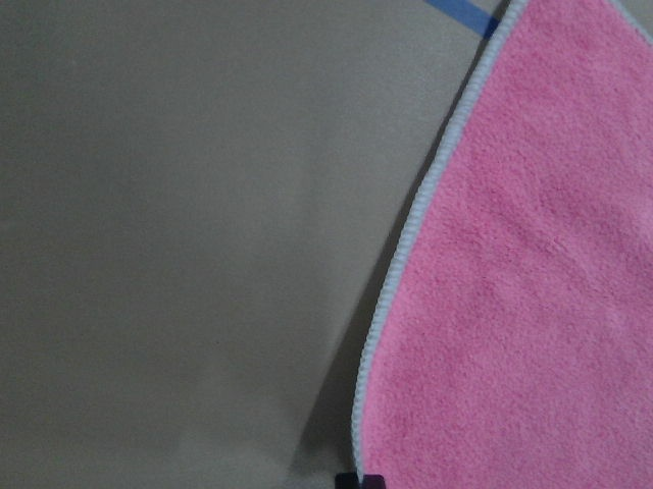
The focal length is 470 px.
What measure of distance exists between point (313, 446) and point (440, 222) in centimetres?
9.8

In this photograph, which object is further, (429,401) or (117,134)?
(429,401)

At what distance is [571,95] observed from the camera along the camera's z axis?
207 mm

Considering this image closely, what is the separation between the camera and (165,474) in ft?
0.52

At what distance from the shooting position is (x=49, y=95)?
0.485 feet

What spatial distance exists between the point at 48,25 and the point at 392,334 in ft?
0.51

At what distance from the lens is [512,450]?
0.20 metres

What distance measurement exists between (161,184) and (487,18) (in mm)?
147

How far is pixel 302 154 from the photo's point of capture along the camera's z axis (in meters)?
0.17

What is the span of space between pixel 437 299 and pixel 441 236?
0.03 meters

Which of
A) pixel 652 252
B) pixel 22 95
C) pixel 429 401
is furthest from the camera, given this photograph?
pixel 652 252

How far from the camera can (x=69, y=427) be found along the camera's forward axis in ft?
0.49

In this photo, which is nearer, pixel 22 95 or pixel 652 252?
pixel 22 95

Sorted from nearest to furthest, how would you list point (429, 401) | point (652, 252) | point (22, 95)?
point (22, 95)
point (429, 401)
point (652, 252)

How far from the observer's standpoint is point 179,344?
16.0 centimetres

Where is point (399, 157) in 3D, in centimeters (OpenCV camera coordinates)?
(2.8, -3.5, 18.4)

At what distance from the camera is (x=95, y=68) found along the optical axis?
152mm

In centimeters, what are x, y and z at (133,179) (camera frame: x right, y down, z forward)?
(-6.3, -2.2, 15.5)

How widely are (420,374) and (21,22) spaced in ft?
0.59

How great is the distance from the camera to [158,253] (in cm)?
15.8

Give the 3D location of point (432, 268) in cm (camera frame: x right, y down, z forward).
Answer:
(4.1, 0.9, 18.6)

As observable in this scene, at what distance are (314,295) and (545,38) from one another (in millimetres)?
148
